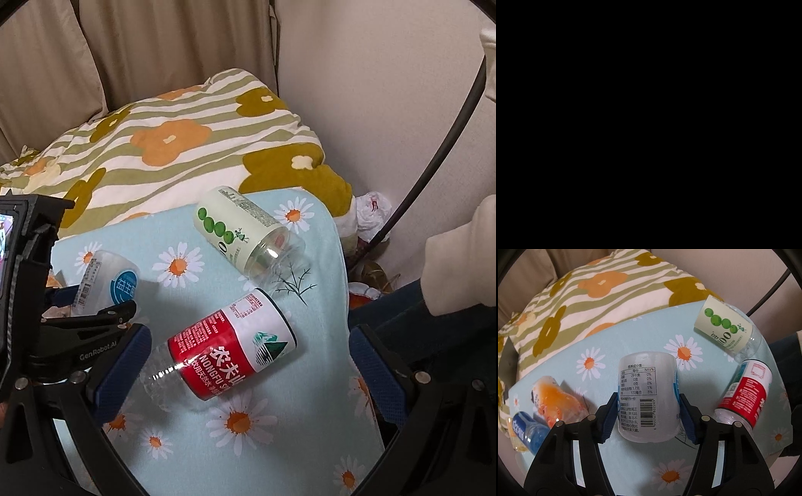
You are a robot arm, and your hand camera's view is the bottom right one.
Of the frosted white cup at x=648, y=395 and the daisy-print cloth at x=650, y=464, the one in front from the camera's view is the frosted white cup.
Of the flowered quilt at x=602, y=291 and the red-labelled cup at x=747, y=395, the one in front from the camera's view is the red-labelled cup.
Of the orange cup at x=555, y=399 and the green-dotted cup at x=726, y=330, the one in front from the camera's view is the orange cup.
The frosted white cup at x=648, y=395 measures 0.049 metres across.
